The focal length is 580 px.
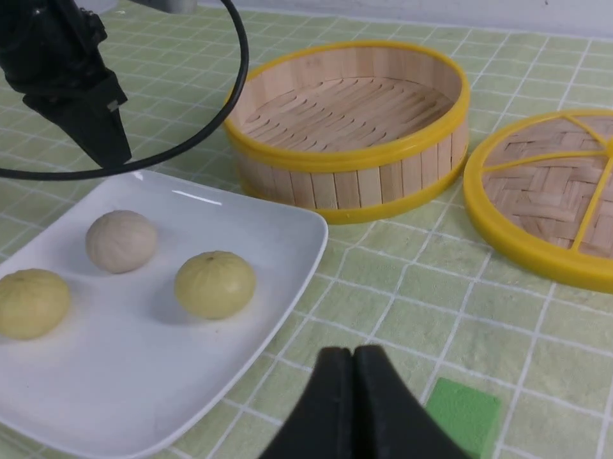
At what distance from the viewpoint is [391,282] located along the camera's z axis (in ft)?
1.372

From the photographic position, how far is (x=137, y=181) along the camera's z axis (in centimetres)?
53.9

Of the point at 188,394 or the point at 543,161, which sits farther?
the point at 543,161

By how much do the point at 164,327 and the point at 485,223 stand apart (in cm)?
24.9

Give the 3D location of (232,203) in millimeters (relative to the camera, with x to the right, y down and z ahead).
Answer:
(-64, -23, 501)

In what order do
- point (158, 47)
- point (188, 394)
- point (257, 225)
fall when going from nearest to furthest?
point (188, 394)
point (257, 225)
point (158, 47)

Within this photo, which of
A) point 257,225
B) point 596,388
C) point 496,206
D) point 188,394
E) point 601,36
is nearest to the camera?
point 596,388

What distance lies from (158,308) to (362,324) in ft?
0.497

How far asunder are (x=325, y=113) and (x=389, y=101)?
0.064m

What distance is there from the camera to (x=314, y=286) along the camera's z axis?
430mm

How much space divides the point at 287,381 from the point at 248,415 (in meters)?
0.032

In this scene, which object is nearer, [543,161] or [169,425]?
[169,425]

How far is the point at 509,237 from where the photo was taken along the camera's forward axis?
0.418m

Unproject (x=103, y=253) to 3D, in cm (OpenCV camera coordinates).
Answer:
(-15.5, 1.8, 45.1)

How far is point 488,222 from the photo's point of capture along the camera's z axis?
0.434m

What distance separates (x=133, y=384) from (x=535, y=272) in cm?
28.6

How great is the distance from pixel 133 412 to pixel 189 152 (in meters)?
0.310

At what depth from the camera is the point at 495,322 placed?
0.376 meters

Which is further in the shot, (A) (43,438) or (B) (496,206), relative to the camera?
(B) (496,206)

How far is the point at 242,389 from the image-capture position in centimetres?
36.9

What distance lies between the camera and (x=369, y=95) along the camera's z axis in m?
0.586

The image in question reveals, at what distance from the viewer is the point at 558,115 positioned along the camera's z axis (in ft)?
1.723

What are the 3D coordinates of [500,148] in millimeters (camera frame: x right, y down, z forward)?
(168, -71, 498)
